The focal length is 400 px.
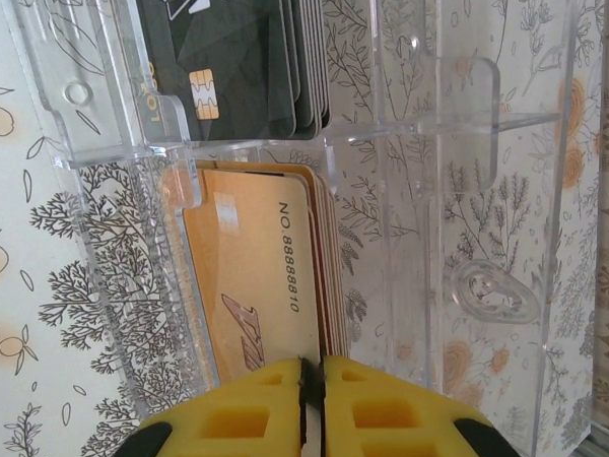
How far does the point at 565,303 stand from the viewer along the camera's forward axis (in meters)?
0.31

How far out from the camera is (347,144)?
0.576ft

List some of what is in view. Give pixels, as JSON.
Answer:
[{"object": "clear box", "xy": [455, 134]}]

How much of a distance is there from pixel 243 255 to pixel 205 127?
0.106ft

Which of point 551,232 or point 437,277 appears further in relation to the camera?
point 551,232

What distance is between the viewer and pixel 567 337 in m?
0.33

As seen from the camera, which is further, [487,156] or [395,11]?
[487,156]

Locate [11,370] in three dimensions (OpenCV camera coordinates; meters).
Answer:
(-0.098, 0.047, 0.131)

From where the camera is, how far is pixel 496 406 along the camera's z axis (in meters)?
0.29

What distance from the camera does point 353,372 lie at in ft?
0.27

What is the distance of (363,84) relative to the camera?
17.2cm

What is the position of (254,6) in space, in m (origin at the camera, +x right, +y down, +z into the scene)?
(-0.010, -0.043, 0.076)

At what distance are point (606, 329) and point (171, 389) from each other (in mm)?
420

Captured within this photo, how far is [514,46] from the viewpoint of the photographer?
21.4 centimetres

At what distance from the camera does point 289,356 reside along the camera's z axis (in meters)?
0.10

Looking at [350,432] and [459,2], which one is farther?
[459,2]

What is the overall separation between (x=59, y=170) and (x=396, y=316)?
17.1 cm

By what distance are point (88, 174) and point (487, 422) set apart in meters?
0.13
